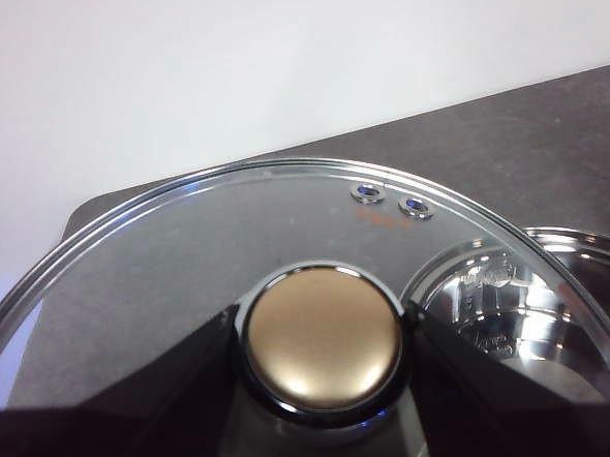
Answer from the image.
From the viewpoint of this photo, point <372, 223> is 19.7 centimetres away.
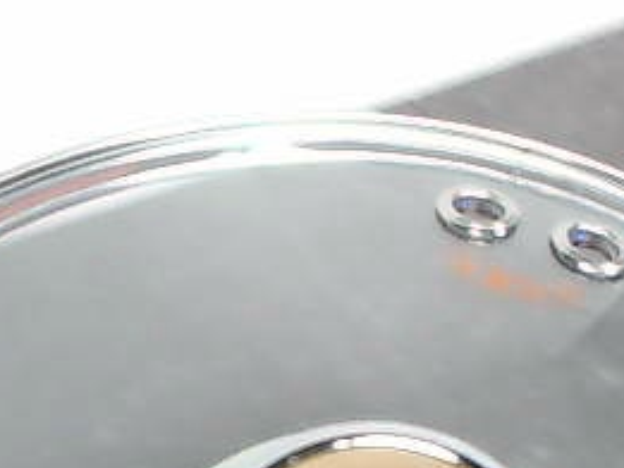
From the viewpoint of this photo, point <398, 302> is 68.0 centimetres away.
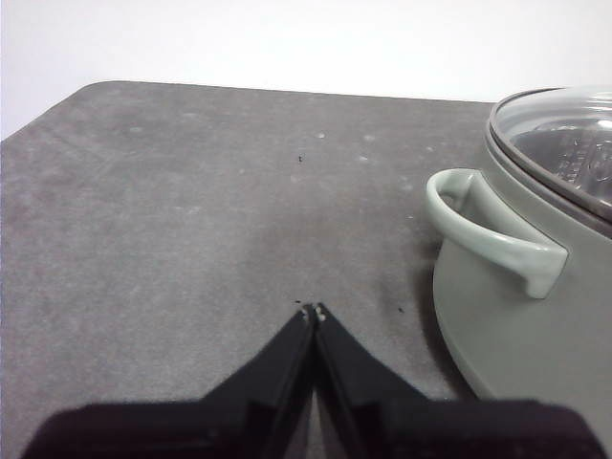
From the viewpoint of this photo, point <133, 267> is 32.8 centimetres away.
